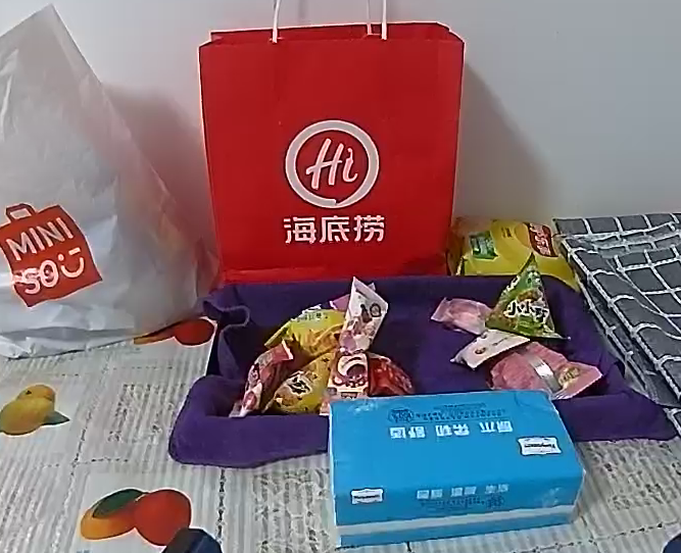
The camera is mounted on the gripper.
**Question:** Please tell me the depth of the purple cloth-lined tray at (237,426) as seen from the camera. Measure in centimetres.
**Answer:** Somewhere near 42.6cm.

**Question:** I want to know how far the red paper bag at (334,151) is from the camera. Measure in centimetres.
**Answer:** Roughly 55.4cm.

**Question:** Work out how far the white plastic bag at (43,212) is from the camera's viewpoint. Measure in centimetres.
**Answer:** About 50.6cm.

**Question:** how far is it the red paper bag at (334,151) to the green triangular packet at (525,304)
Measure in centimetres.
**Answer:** Estimated: 21.4cm.

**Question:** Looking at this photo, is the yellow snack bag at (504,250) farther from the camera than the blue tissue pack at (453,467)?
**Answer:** yes

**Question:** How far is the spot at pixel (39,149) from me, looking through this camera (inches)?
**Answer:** About 18.4in from the camera.

